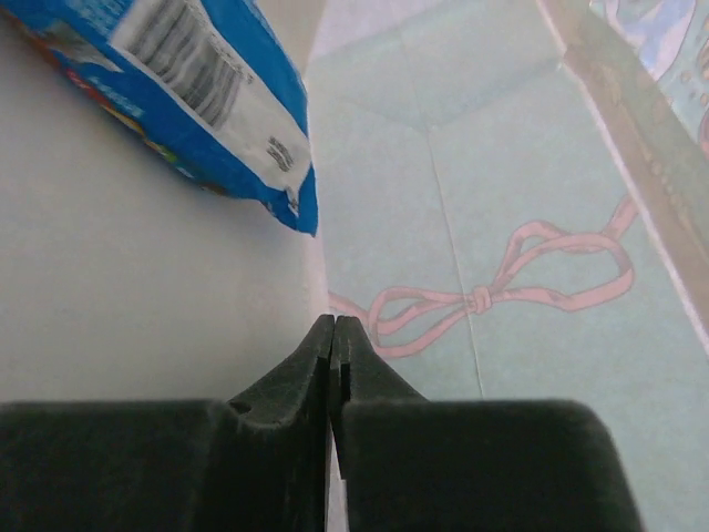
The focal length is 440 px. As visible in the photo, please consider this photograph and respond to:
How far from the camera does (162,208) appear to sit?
0.116 m

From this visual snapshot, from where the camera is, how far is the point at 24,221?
0.262 feet

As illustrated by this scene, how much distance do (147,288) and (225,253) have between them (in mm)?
36

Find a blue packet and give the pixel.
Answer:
(211, 100)

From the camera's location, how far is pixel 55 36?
0.090m

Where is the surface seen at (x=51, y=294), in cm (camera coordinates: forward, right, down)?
(8.2, -5.8, 0.5)

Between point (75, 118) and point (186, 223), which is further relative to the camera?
point (186, 223)

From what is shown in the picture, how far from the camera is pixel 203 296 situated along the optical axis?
4.88 inches

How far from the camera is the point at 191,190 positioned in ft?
0.423

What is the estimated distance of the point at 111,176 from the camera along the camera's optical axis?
0.333 ft

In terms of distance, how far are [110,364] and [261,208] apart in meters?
0.088

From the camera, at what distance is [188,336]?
0.377 ft

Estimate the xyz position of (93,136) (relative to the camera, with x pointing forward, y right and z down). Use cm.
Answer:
(9.9, -6.0, -3.0)

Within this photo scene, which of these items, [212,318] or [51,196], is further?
[212,318]

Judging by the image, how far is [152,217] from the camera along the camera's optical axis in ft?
0.366

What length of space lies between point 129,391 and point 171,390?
1.3 centimetres

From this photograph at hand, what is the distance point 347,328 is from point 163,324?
0.161 feet
